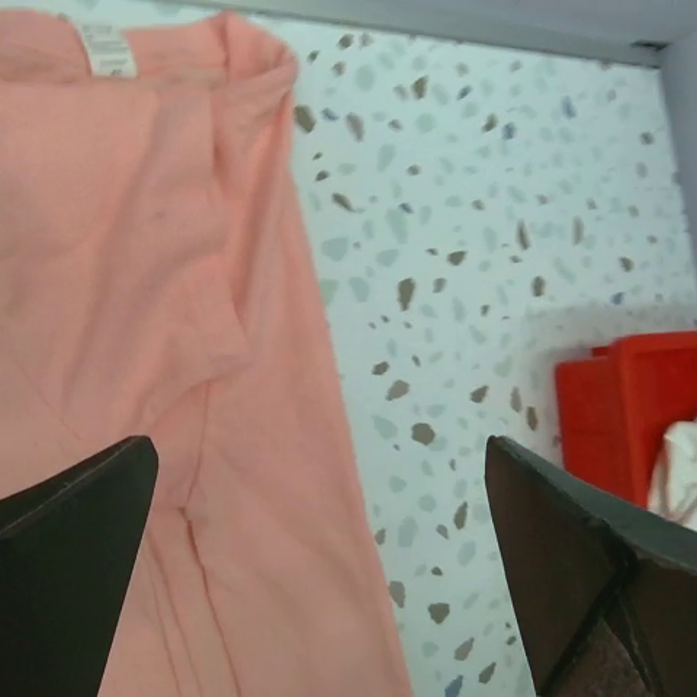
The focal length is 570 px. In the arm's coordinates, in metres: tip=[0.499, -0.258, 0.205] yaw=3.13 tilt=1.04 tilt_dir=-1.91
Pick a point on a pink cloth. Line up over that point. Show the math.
Pink cloth: at (96, 272)
Where the gripper would land: (162, 431)
Offset right in the picture ≈ -0.039 m
Offset up in the picture ≈ 0.086 m
Picture right, in the arm's axes = (cos(yaw), sin(yaw)) = (cos(3.13), sin(3.13)) = (-1.000, 0.012)
Picture up, in the arm's axes = (-sin(yaw), cos(yaw)) = (-0.012, -1.000)
Move = offset right × picture right + offset up × picture up = -0.039 × (-1.000, 0.012) + 0.086 × (-0.012, -1.000) = (0.038, -0.086) m
New position = tip + move = (0.499, -0.258) + (0.038, -0.086) = (0.537, -0.344) m
Length of the move = √(0.038² + (-0.086)²) = 0.094 m
Lined up before the move (within 0.02 m)? 0.094 ≥ 0.02, so no
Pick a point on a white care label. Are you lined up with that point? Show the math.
White care label: at (109, 51)
Where the gripper would land: (162, 431)
Offset right in the picture ≈ -0.039 m
Offset up in the picture ≈ 0.213 m
Picture right, in the arm's axes = (cos(yaw), sin(yaw)) = (cos(3.13), sin(3.13)) = (-1.000, 0.012)
Picture up, in the arm's axes = (-sin(yaw), cos(yaw)) = (-0.012, -1.000)
Move = offset right × picture right + offset up × picture up = -0.039 × (-1.000, 0.012) + 0.213 × (-0.012, -1.000) = (0.036, -0.213) m
New position = tip + move = (0.499, -0.258) + (0.036, -0.213) = (0.535, -0.471) m
Length of the move = √(0.036² + (-0.213)²) = 0.216 m
Lined up (within 0.02 m)? 0.216 ≥ 0.02, so no
